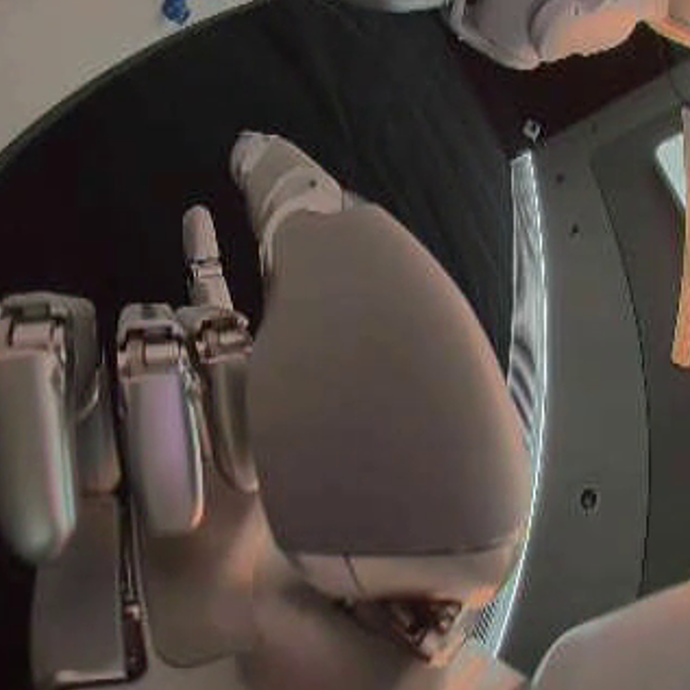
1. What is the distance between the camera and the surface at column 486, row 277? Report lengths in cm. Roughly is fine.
around 136 centimeters
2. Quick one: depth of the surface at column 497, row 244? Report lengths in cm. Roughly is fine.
around 152 centimeters
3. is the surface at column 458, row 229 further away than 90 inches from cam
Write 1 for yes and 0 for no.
0
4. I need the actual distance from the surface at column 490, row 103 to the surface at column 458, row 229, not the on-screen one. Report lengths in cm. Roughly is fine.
around 147 centimeters
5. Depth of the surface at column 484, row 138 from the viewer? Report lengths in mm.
around 1676 millimeters
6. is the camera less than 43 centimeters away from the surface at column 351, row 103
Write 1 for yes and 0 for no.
0
